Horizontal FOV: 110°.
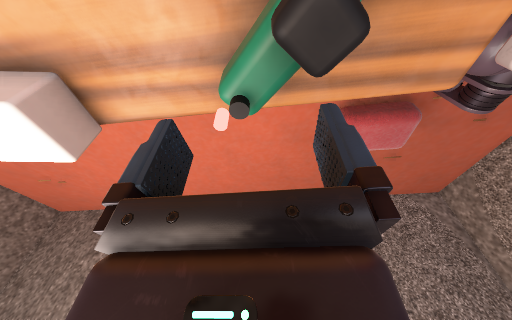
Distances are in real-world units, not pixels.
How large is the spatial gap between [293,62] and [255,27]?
0.142ft

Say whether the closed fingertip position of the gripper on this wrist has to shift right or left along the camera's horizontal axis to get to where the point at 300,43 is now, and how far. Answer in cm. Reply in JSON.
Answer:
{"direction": "right", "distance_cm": 3.3}

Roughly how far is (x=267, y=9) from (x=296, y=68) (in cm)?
5.0

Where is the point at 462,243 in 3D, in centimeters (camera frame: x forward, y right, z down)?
(163.5, 186.4, 75.4)

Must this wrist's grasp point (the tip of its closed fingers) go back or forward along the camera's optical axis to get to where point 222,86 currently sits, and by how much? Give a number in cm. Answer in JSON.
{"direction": "forward", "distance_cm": 4.6}

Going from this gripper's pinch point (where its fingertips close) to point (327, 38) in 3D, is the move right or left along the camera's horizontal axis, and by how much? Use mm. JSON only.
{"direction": "right", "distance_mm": 49}

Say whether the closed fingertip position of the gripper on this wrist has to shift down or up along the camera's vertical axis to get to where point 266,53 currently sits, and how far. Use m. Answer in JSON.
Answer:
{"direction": "up", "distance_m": 0.068}

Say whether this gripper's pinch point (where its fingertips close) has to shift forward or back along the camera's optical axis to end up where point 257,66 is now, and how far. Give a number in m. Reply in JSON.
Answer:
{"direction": "forward", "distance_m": 0.026}

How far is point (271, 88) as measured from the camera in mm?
172

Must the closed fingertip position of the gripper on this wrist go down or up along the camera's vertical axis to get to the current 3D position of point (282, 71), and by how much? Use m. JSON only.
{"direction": "up", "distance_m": 0.058}

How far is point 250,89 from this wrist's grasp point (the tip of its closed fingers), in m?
0.06

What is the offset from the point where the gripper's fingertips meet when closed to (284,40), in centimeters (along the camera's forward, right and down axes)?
(-1.9, 2.3, -5.4)

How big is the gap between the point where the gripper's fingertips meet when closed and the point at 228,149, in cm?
134.7

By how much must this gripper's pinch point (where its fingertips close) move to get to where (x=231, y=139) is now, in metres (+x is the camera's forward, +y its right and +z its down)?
(1.243, -0.180, -0.136)

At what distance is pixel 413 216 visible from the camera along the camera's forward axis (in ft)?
6.01

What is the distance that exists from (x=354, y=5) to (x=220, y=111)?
0.15m

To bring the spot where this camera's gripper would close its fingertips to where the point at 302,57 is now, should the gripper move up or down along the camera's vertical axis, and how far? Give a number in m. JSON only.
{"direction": "up", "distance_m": 0.048}

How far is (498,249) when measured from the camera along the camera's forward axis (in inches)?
57.33

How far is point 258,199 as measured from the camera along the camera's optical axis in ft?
0.22

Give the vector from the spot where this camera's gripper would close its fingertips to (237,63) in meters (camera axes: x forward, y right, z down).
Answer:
(0.030, -0.011, -0.066)
